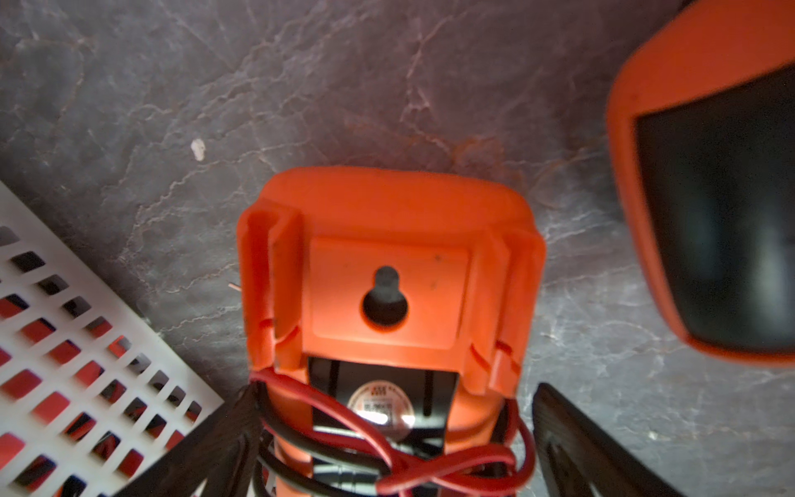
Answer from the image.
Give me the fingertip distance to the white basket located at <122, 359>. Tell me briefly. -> I estimate 126 mm.
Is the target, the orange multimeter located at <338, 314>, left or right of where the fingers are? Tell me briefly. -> Left for the orange multimeter located at <338, 314>.
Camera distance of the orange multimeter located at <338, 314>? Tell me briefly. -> I'd estimate 70 mm.
